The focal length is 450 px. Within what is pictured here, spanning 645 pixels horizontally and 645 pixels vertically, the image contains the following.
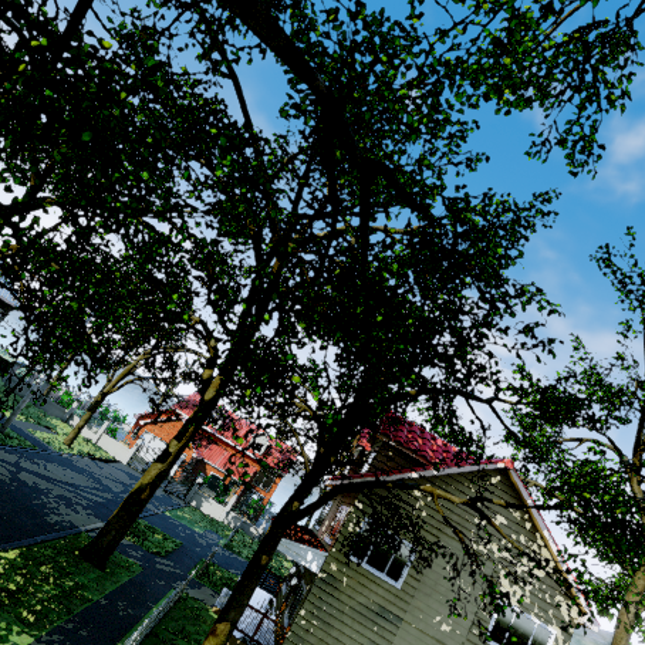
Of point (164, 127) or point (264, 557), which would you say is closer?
point (164, 127)

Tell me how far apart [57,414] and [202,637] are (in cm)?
3191

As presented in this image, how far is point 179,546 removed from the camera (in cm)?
2186

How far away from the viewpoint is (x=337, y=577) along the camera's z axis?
14.2m

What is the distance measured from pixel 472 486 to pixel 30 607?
1322 centimetres

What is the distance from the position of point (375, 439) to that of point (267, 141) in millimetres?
11796

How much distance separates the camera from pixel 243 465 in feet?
27.1

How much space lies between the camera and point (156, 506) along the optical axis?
93.6ft

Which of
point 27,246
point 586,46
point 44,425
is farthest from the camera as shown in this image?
point 44,425

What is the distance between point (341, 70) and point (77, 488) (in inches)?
869

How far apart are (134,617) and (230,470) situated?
7.39 meters

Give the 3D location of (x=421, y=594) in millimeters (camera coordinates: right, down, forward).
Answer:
(3175, 8845, 14282)

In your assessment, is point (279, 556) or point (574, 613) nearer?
point (574, 613)

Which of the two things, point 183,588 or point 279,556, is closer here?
point 183,588

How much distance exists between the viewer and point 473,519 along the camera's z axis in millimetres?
15228

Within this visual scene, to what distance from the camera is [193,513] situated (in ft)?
109

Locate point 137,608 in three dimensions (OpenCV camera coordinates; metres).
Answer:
(-5.42, 8.38, 12.53)

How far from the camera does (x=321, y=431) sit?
1272cm

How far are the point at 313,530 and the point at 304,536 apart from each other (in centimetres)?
434

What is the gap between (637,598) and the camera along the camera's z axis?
29.5 metres

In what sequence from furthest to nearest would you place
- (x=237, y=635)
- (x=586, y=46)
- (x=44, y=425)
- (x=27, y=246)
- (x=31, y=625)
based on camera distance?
(x=44, y=425) → (x=586, y=46) → (x=237, y=635) → (x=31, y=625) → (x=27, y=246)

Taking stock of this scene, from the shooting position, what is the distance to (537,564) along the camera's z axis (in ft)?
28.9

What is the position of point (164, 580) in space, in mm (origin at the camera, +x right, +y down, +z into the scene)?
(-5873, 9578, 15993)
